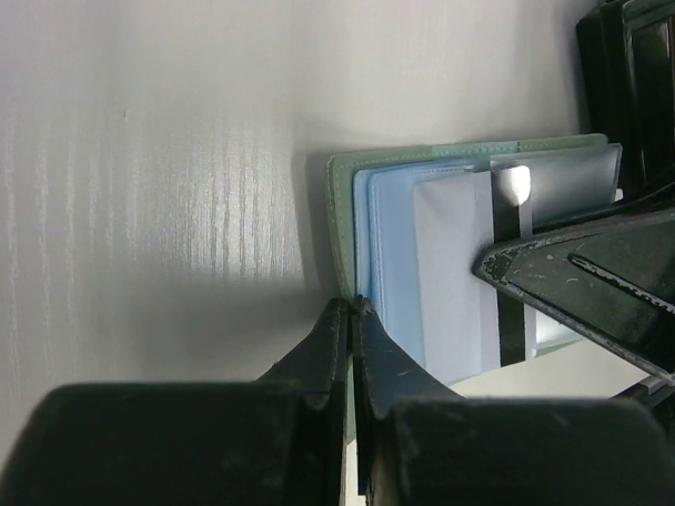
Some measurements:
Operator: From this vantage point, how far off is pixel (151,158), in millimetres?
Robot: 110mm
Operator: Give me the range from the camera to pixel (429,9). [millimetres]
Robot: 159mm
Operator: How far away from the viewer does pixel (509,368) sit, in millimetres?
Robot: 228mm
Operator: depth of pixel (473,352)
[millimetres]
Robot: 175mm
